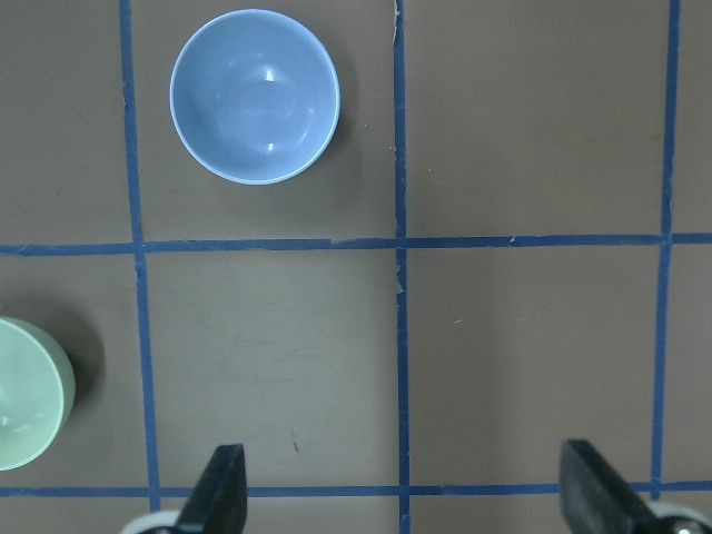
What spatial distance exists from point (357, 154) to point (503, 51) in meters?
0.157

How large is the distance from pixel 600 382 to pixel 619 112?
248mm

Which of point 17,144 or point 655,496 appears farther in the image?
point 655,496

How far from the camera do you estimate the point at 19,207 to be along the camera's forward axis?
47.4 cm

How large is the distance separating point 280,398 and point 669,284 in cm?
37.8

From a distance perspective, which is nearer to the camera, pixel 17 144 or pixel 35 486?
pixel 17 144

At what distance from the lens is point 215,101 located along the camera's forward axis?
444mm

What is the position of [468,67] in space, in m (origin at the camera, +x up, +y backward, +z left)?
(0.180, -0.459, -0.098)

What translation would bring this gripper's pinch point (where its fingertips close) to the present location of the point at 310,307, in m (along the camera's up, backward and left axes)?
(0.022, -0.321, 0.057)

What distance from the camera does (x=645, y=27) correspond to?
45.4 cm

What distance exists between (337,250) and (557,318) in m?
0.215

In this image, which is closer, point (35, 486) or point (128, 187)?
point (128, 187)

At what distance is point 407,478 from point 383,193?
0.901ft

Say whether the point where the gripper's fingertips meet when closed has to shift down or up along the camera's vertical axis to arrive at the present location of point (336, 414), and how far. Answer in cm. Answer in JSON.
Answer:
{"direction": "down", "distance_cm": 8.1}

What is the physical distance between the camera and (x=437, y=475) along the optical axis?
497 millimetres

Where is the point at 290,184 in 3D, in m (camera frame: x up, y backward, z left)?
(0.078, -0.470, 0.062)

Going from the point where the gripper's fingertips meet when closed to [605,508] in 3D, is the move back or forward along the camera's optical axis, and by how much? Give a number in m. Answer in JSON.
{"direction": "back", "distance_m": 0.042}

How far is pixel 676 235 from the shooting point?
0.473m

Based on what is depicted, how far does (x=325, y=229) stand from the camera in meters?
0.474

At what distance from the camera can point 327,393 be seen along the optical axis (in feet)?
1.607

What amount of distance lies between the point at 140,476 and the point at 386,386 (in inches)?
10.02

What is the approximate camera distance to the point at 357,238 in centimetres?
47.5

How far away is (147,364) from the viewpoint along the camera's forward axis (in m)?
0.489

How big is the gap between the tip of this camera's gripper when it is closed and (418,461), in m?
0.362

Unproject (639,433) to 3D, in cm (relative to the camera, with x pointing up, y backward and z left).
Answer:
(-15.7, -49.2, -26.8)
